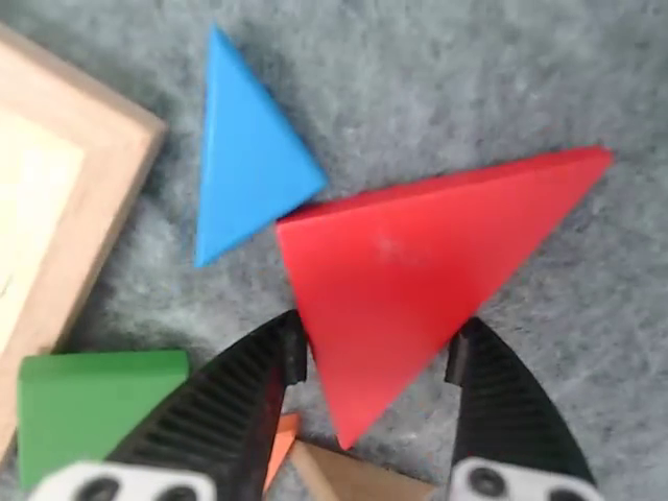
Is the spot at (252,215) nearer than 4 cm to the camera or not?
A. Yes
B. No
B.
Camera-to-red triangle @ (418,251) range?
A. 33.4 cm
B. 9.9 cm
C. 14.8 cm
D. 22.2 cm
B.
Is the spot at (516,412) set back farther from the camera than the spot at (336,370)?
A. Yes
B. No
B.
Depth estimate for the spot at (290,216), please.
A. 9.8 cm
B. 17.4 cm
A.
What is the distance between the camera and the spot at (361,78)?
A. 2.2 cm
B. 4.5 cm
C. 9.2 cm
C.
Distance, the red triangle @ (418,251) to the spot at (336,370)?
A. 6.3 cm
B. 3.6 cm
B.
